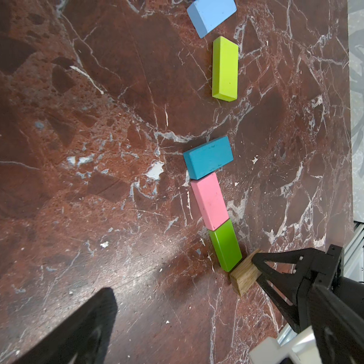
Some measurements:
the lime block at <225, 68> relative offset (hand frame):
1.5 centimeters to the right, 9.0 centimeters up, 20.9 centimeters forward
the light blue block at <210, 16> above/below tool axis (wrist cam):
13.8 centimeters up
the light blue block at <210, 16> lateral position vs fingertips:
0.2 centimeters to the left
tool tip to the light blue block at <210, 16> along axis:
21.3 centimeters
